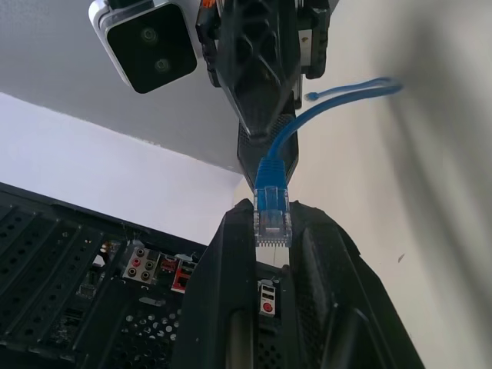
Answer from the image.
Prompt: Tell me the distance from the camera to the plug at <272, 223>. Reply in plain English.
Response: About 0.084 meters.

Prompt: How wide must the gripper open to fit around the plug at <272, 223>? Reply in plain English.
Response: Something like 0.010 meters.

